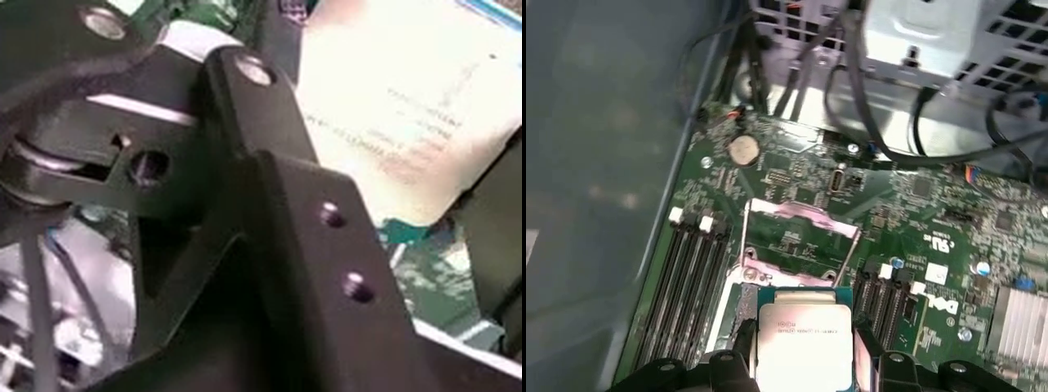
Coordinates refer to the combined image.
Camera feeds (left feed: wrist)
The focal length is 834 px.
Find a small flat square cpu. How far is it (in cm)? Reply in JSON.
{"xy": [430, 99], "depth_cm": 14.8}
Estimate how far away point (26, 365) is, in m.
0.28
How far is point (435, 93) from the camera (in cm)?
14.7
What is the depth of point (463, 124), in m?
0.15
